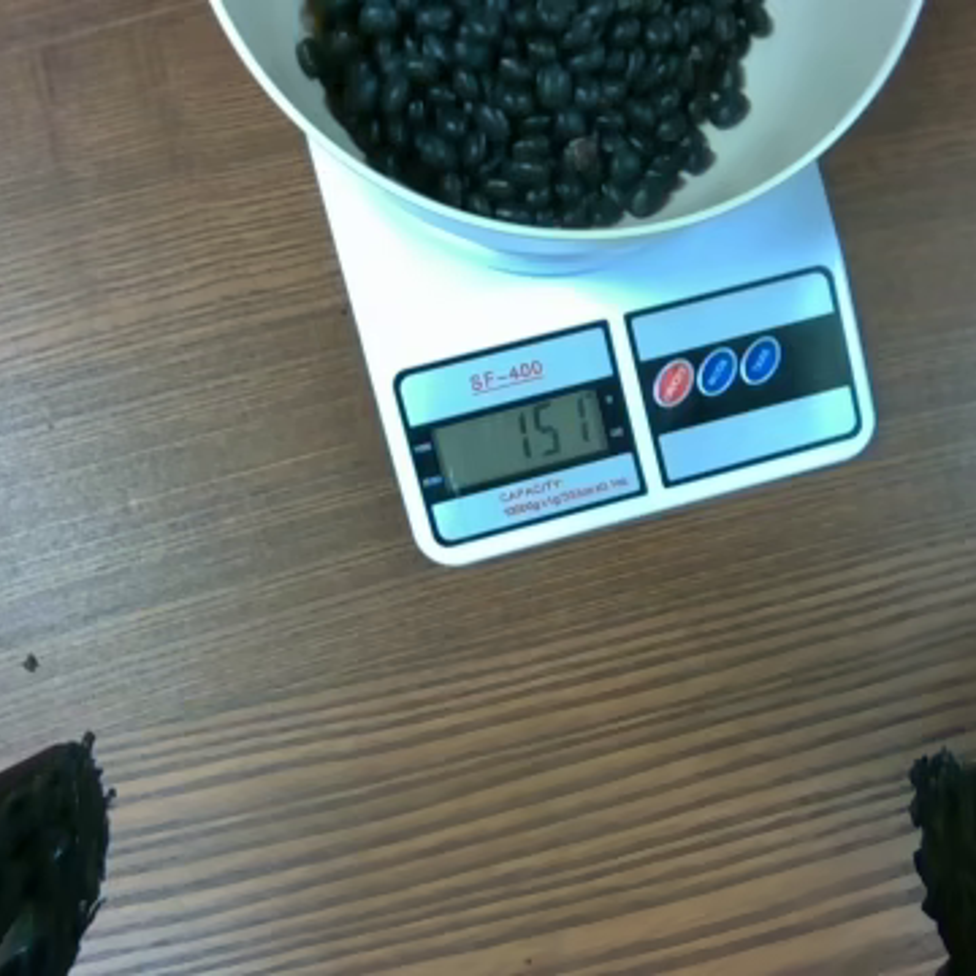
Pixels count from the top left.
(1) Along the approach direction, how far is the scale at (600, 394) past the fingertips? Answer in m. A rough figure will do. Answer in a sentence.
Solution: The gripper's remaining advance to be level with the scale at (600, 394) is 0.19 metres.
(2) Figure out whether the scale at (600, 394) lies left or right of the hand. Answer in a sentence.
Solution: Relative to my fingers, the scale at (600, 394) is on my right.
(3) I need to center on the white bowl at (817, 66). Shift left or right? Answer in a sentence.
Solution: In the photo, the white bowl at (817, 66) is found to the right of the gripper.
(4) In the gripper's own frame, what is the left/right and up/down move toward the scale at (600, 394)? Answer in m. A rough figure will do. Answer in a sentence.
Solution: In the gripper frame, pointing the fingers straight at the scale at (600, 394) calls for a shift of 0.02 metres right and 0.02 metres down.
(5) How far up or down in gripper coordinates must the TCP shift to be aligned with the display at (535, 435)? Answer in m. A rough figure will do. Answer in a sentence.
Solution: The up/down move of the end effector in its own frame that lines it up with the display at (535, 435) is 0.03 metres down.
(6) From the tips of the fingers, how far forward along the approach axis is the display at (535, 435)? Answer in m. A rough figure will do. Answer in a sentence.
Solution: The display at (535, 435) lies ahead of the gripper tips, along the gripper axis, by 0.18 metres.
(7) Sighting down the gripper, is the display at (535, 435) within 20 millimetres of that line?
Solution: No.
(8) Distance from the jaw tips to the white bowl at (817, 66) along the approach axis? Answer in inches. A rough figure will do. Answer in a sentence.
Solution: Projected onto the approach axis, the distance from the fingertips to the white bowl at (817, 66) comes to 7 inches.
